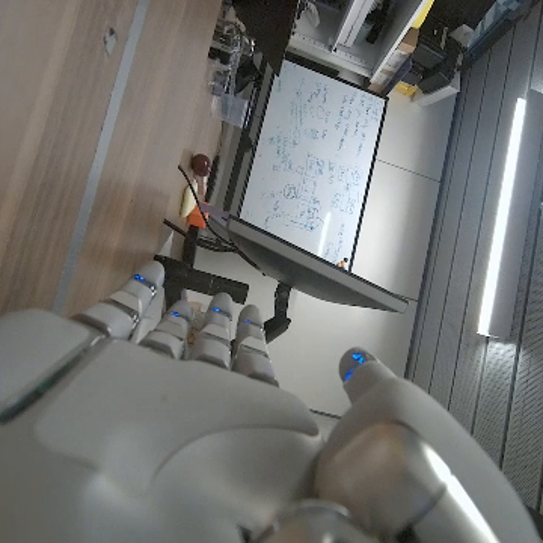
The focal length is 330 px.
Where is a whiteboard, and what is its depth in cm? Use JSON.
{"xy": [312, 165], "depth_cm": 197.2}
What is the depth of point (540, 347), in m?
1.438
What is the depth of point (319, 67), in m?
1.995
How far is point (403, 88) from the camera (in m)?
2.172
